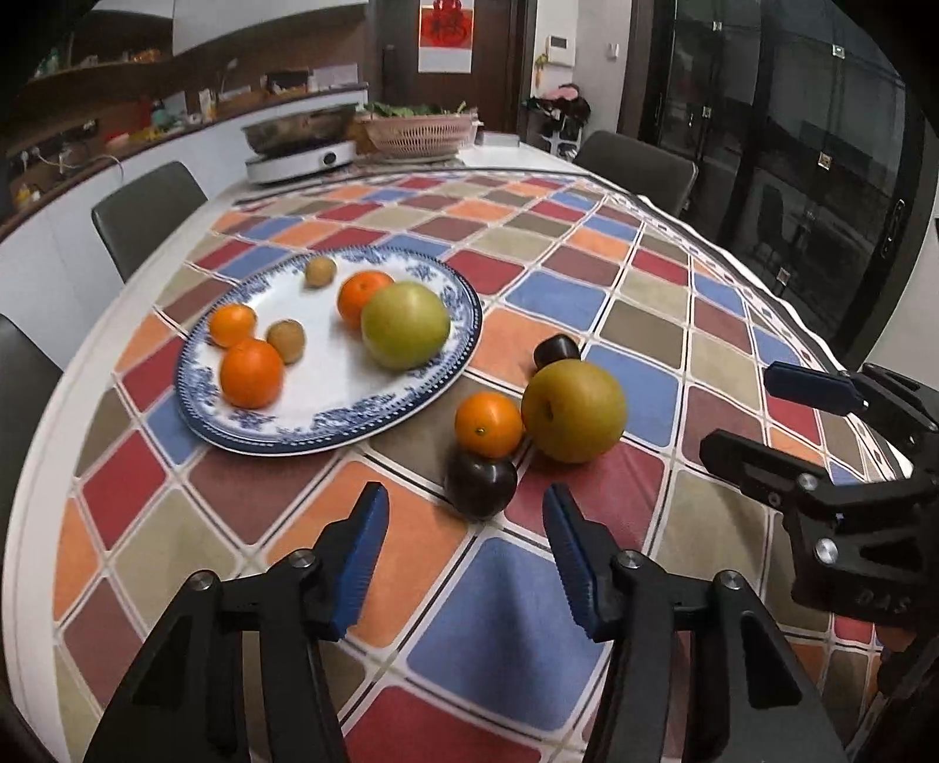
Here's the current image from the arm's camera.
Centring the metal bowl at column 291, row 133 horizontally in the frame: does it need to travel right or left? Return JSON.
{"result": "right"}
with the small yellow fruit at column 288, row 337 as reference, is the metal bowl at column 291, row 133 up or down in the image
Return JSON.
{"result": "up"}
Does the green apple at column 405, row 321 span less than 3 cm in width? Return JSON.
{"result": false}
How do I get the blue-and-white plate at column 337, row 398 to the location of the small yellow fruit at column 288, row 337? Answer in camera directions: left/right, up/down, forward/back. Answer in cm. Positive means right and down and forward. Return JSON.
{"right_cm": -3.8, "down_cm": -3.7, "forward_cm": 1.0}
